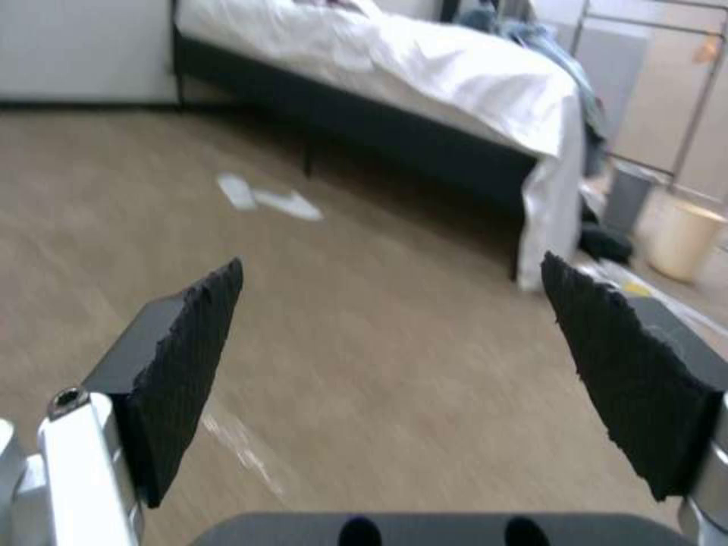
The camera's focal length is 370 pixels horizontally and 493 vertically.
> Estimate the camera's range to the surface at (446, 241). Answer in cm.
146.4 cm
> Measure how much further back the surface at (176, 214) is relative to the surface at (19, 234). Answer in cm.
24.9 cm
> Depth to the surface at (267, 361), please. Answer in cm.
76.7 cm
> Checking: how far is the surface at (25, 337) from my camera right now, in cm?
68.7 cm
